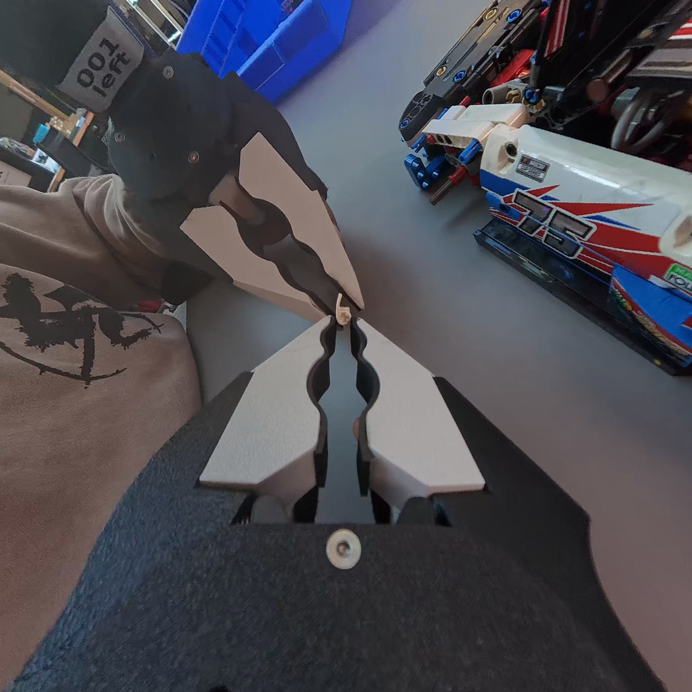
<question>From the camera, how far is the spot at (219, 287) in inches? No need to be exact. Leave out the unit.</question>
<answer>13</answer>
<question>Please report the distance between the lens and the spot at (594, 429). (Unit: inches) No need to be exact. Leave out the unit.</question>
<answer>4</answer>
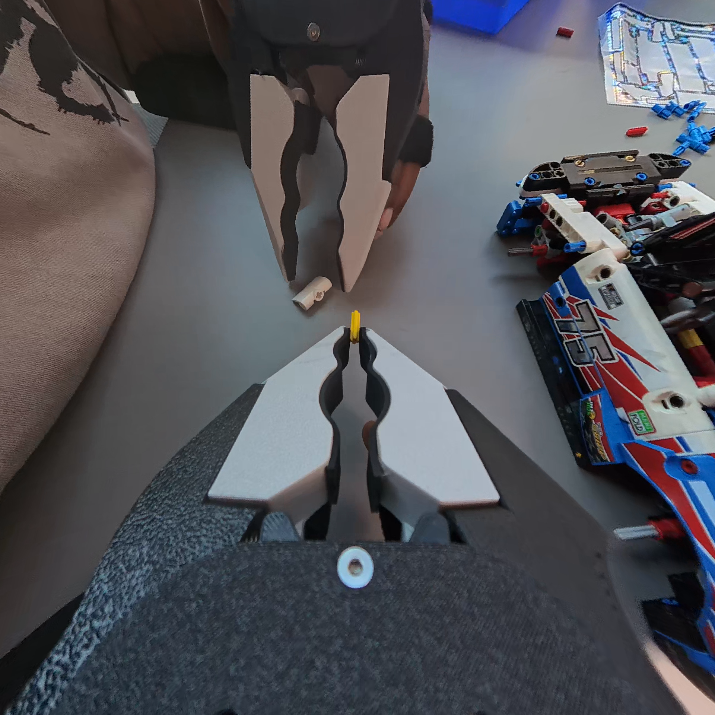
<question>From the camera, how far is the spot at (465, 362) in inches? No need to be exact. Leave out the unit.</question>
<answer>7</answer>
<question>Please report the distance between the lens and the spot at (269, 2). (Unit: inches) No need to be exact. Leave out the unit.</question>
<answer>5</answer>
